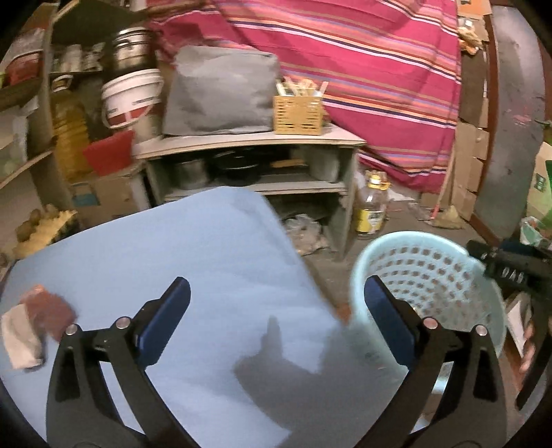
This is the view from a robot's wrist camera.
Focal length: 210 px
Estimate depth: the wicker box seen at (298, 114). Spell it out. sixty-two centimetres
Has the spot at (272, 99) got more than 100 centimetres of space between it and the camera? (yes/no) no
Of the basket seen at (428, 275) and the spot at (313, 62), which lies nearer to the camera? the basket seen at (428, 275)
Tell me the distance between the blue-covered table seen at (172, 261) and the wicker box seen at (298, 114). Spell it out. fifty-six centimetres
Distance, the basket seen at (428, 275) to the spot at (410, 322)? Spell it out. thirty-three centimetres
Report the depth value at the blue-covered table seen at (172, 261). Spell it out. twenty-eight centimetres
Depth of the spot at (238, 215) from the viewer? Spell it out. thirty-seven centimetres
